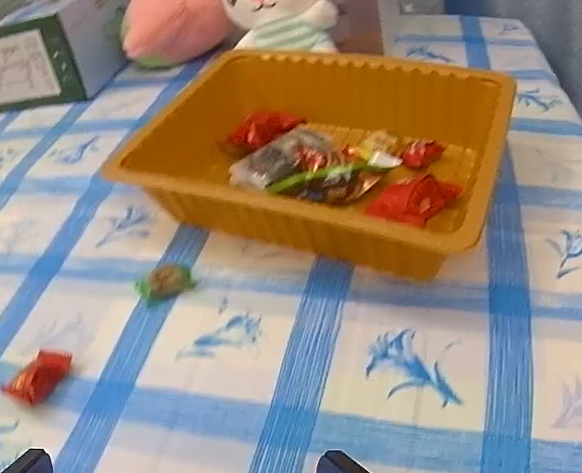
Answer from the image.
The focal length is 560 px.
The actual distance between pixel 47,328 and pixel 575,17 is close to 742 millimetres.
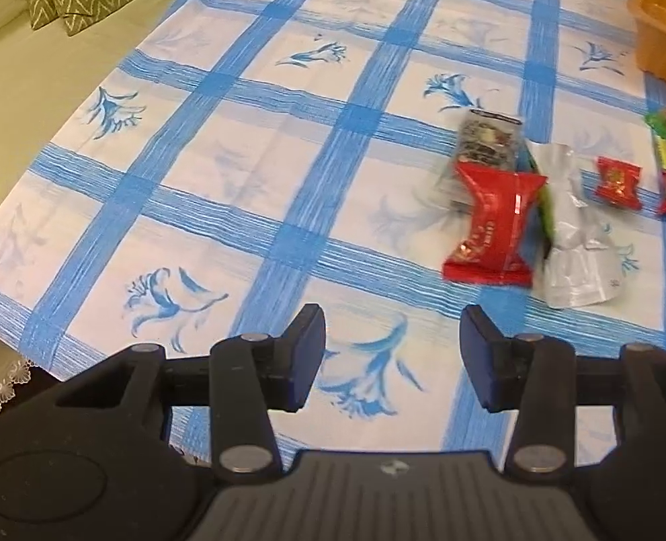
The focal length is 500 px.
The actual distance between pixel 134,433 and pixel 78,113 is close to 348 millimetres.
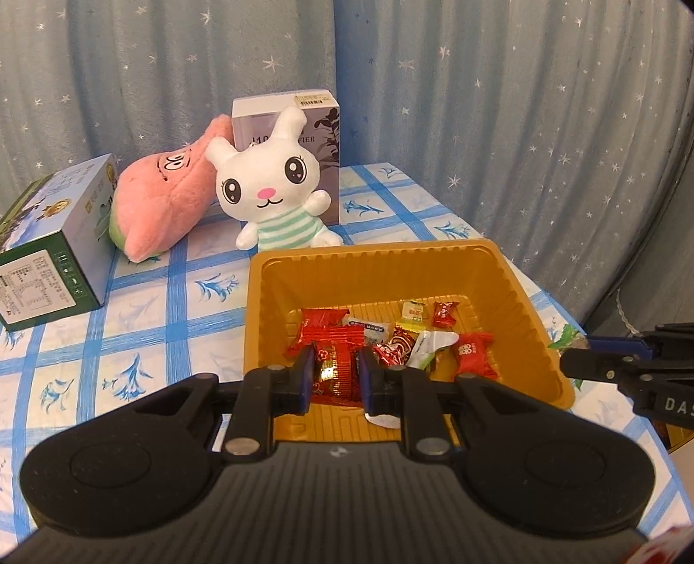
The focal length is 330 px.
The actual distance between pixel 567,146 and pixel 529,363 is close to 729 millimetres.
